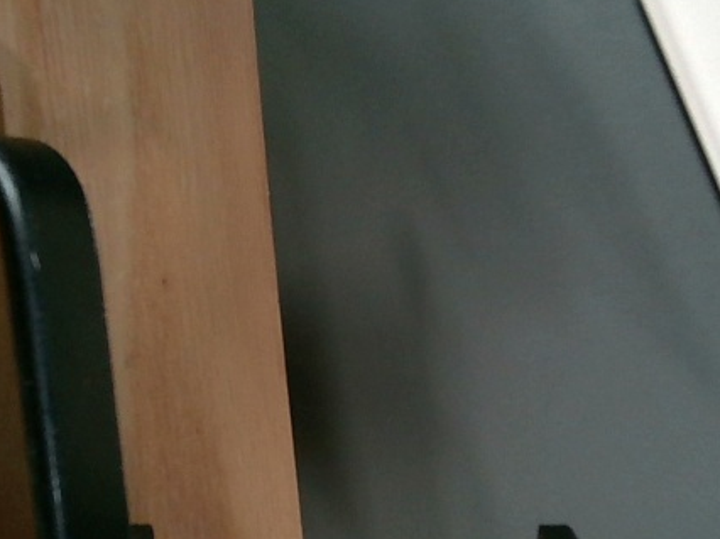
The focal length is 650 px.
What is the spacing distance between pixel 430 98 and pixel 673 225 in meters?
0.14

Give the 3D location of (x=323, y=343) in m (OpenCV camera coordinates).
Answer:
(-0.022, 0.046, 0.402)

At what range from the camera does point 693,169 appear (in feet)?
0.98

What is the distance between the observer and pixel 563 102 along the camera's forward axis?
1.070 ft

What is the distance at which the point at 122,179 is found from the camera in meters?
0.17

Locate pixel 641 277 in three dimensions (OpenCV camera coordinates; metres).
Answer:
(0.137, 0.004, 0.313)

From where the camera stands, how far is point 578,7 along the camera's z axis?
320 millimetres

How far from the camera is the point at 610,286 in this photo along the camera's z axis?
1.048 ft

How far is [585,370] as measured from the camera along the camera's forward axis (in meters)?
0.33

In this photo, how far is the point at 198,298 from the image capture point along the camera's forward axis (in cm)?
19.1

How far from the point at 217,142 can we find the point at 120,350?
75mm

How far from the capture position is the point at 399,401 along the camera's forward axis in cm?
37.9

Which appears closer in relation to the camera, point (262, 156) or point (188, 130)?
point (188, 130)

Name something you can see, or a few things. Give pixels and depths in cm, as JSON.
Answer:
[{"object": "black handle", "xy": [53, 382], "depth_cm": 10.3}]

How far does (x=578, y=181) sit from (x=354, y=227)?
0.426 feet

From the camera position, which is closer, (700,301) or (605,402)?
(700,301)

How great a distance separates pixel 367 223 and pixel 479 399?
0.12 metres

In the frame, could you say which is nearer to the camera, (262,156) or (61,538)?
(61,538)
